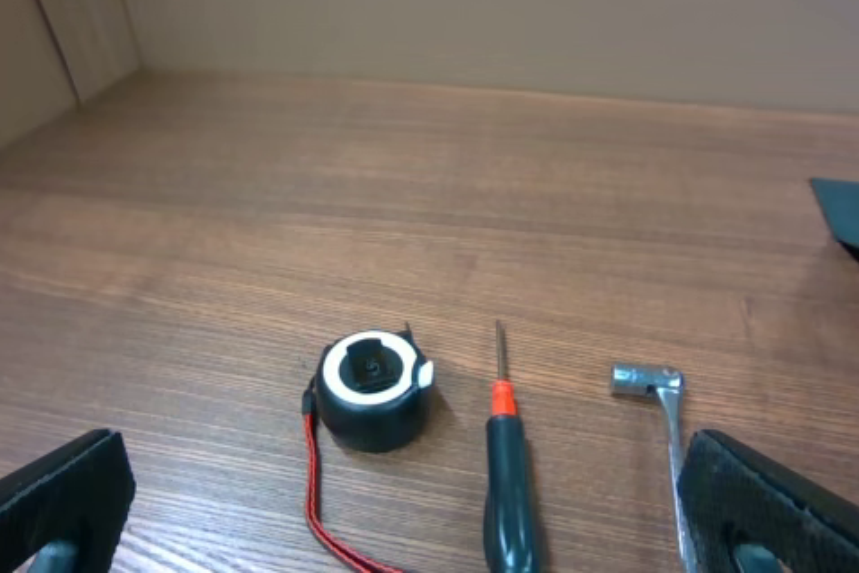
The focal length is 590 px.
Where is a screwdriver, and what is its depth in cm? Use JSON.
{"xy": [511, 545], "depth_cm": 21.9}
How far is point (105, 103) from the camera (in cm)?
62.9
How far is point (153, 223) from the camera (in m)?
0.44
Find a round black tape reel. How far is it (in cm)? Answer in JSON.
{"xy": [376, 372], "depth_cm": 27.0}
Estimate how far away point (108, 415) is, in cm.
29.7
